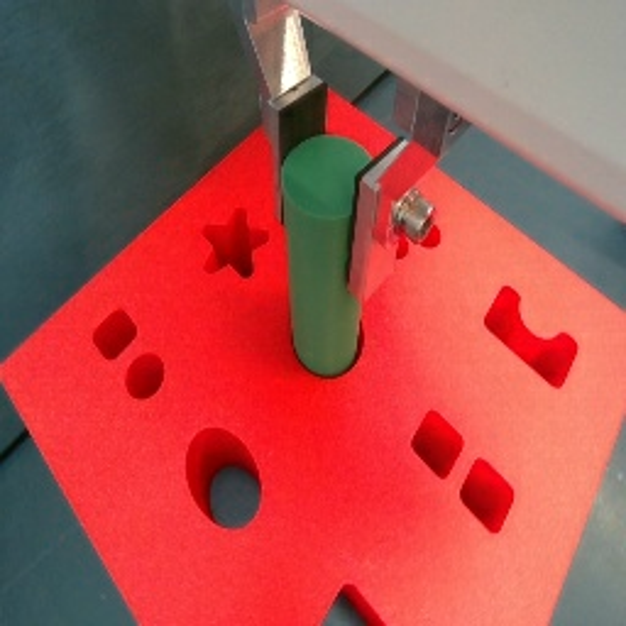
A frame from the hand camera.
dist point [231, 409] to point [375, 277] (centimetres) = 8.2
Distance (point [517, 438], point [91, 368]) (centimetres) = 19.7
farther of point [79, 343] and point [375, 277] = point [79, 343]
